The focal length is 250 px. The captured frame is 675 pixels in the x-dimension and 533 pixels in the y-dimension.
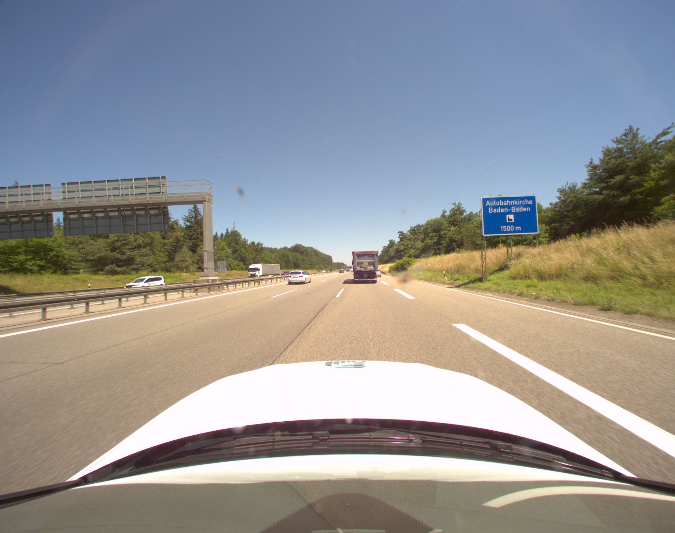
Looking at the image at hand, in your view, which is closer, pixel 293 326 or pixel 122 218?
pixel 293 326

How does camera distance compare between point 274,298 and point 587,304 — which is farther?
point 274,298

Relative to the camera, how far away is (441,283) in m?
23.0

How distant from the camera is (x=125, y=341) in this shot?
223 inches

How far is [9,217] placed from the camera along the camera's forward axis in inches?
861

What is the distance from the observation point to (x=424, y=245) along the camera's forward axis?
224 ft

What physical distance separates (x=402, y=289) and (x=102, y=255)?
48.3 m

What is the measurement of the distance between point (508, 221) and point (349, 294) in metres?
12.4

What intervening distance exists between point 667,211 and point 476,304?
18.9 meters

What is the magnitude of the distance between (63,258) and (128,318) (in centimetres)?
4757

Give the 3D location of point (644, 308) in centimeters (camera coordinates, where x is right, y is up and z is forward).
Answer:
(865, -121, 722)

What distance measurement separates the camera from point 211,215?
20.4 meters

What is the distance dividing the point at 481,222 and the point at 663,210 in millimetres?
12264

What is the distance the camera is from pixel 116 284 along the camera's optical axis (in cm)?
3499

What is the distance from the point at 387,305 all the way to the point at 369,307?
94 centimetres

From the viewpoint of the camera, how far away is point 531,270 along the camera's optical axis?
46.9ft

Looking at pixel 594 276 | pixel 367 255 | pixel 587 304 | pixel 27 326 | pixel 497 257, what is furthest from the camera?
pixel 367 255

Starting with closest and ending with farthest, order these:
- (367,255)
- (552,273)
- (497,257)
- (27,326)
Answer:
(27,326) → (552,273) → (497,257) → (367,255)

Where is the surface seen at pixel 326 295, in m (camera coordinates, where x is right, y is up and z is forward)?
(-0.95, -1.79, 15.13)

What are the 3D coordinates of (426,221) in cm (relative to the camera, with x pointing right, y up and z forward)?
(2414, 1221, 7235)

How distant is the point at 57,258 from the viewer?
40.6 metres

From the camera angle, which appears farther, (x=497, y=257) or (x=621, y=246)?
(x=497, y=257)

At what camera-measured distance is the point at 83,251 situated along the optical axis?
161 ft
